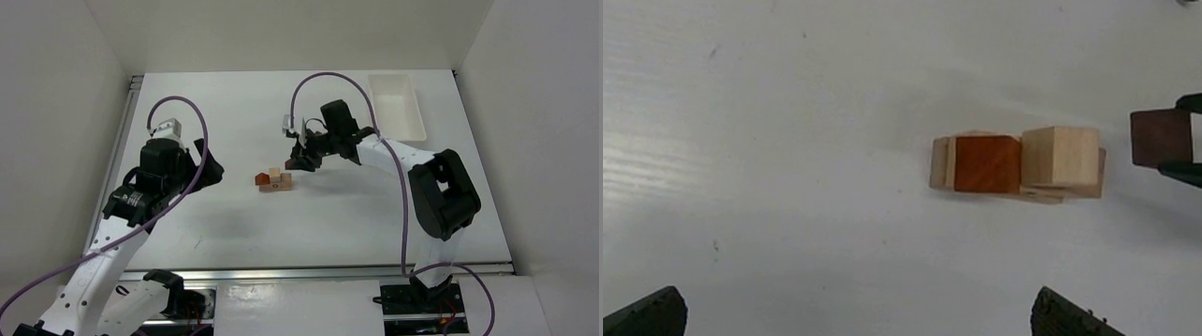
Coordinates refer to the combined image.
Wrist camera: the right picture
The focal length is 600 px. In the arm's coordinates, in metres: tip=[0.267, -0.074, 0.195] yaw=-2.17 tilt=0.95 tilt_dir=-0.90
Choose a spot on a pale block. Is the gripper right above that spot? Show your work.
Pale block: at (1061, 157)
Where the gripper would land: (734, 262)
Error right in the picture ≈ 0.152 m
Error up in the picture ≈ 0.056 m
Picture right, in the arm's axes = (cos(yaw), sin(yaw)) = (cos(-2.17), sin(-2.17)) = (-0.564, -0.826)
Picture up, in the arm's axes = (-sin(yaw), cos(yaw)) = (0.826, -0.564)
Move = error right · picture right + error up · picture up = 0.152 · (-0.564, -0.826) + 0.056 · (0.826, -0.564) = (-0.039, -0.157) m
Goal = tip + move = (0.267, -0.074) + (-0.039, -0.157) = (0.228, -0.231) m
Length of the move = √((-0.039)² + (-0.157)²) = 0.162 m
Lined up (within 0.02 m)? 0.162 ≥ 0.02, so no
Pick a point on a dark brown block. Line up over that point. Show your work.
Dark brown block: at (1160, 138)
Where the gripper would land: (734, 262)
Error right in the picture ≈ 0.202 m
Error up in the picture ≈ 0.066 m
Picture right, in the arm's axes = (cos(yaw), sin(yaw)) = (cos(-2.17), sin(-2.17)) = (-0.564, -0.826)
Picture up, in the arm's axes = (-sin(yaw), cos(yaw)) = (0.826, -0.564)
Move = error right · picture right + error up · picture up = 0.202 · (-0.564, -0.826) + 0.066 · (0.826, -0.564) = (-0.059, -0.204) m
Goal = tip + move = (0.267, -0.074) + (-0.059, -0.204) = (0.208, -0.278) m
Length of the move = √((-0.059)² + (-0.204)²) = 0.212 m
Lined up before the move (within 0.02 m)? 0.212 ≥ 0.02, so no
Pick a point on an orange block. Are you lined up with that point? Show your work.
Orange block: at (988, 165)
Where the gripper would land: (734, 262)
Error right in the picture ≈ 0.118 m
Error up in the picture ≈ 0.052 m
Picture right, in the arm's axes = (cos(yaw), sin(yaw)) = (cos(-2.17), sin(-2.17)) = (-0.564, -0.826)
Picture up, in the arm's axes = (-sin(yaw), cos(yaw)) = (0.826, -0.564)
Move = error right · picture right + error up · picture up = 0.118 · (-0.564, -0.826) + 0.052 · (0.826, -0.564) = (-0.024, -0.127) m
Goal = tip + move = (0.267, -0.074) + (-0.024, -0.127) = (0.243, -0.201) m
Length of the move = √((-0.024)² + (-0.127)²) = 0.129 m
Lined up (within 0.02 m)? 0.129 ≥ 0.02, so no
